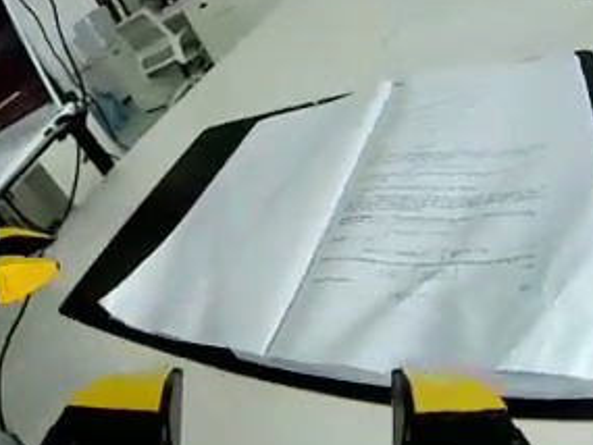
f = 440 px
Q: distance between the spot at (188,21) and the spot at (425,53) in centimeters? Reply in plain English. Going straight from the spot at (188,21) to the spot at (425,53) covers 295.9 cm.
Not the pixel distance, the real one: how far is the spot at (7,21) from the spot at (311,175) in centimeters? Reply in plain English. The distance of the spot at (7,21) from the spot at (311,175) is about 51.1 cm.
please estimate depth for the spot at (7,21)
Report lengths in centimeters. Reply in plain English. From the lens, the spot at (7,21) is about 48.6 cm away.
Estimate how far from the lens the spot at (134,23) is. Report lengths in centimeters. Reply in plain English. The spot at (134,23) has a depth from the camera of 298.3 cm.
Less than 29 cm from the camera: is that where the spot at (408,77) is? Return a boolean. False
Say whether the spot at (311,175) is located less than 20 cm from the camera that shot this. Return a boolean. False
